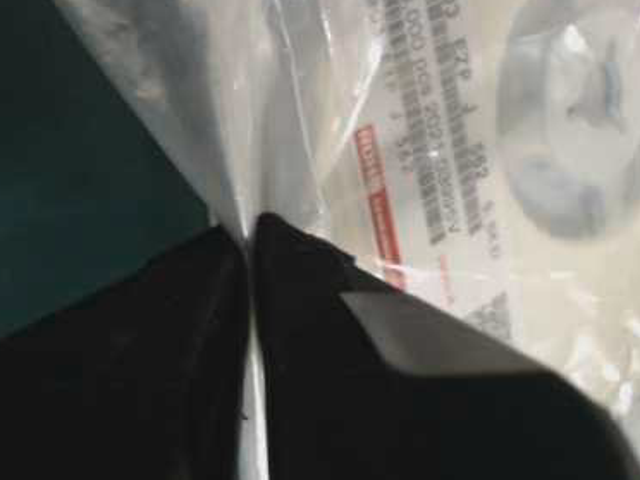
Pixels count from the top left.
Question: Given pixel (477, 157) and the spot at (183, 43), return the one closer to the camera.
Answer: spot at (183, 43)

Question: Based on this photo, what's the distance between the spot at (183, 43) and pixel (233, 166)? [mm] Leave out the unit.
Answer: 20

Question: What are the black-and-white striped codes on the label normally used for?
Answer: They are scanned by a machine to identify or track the item.

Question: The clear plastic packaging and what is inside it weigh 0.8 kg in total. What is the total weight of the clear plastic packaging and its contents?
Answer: The packaging and its contents weigh 0.8 kg in total.

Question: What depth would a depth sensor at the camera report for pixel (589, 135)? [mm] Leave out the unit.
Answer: 213

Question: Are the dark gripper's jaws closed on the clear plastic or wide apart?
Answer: Closed on the plastic

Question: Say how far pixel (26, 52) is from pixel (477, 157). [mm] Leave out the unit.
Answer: 88

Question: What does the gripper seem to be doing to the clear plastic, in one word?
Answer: Gripping

